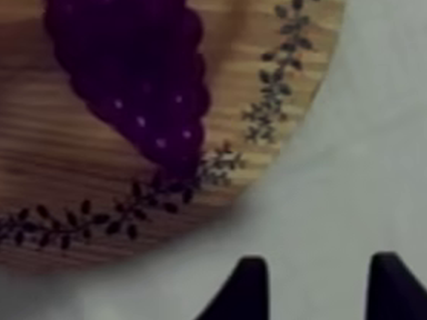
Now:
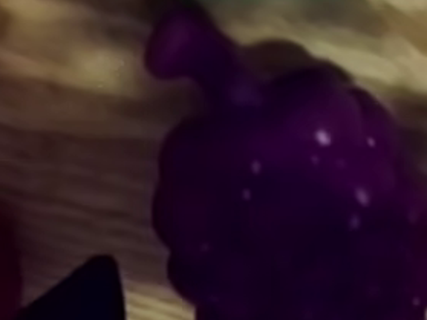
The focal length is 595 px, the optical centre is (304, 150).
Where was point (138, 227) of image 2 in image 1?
[41, 73]
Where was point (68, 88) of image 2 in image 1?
out of view
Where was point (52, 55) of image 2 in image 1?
out of view
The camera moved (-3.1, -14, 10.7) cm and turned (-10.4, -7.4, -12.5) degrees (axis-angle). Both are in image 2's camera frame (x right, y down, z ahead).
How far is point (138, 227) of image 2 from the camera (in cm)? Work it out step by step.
In image 1: (41, 73)
Lens distortion: too large to triangulate
Depth: about 17.8 cm
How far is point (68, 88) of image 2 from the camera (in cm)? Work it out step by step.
In image 1: out of view, so can't triangulate
Depth: about 16.1 cm
